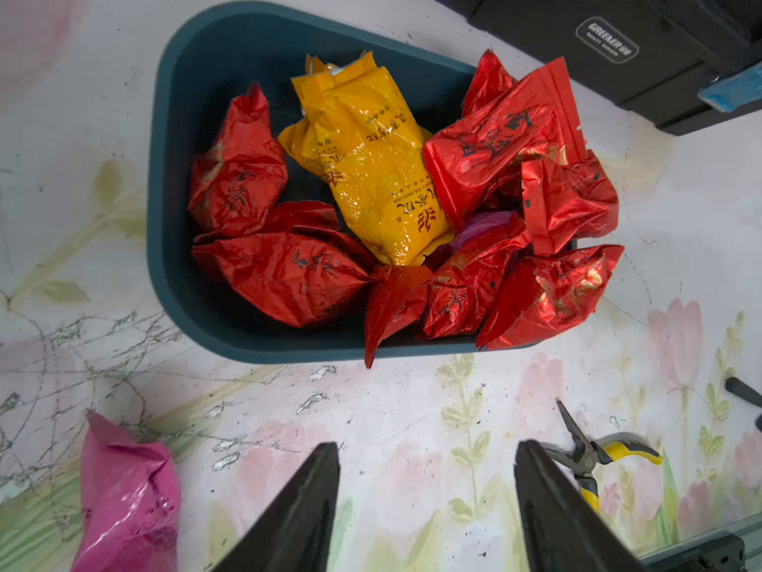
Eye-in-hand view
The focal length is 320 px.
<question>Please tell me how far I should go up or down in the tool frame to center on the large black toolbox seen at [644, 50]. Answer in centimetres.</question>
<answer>12.7 up</answer>
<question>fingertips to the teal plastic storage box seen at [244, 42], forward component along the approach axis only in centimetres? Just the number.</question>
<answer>12.9</answer>
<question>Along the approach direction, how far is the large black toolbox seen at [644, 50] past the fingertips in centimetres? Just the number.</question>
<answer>25.8</answer>
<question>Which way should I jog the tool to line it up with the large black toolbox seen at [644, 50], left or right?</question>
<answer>right</answer>
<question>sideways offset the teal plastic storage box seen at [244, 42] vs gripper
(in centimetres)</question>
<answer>9.1 left</answer>
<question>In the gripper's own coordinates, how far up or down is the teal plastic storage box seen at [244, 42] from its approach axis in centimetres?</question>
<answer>11.4 up</answer>
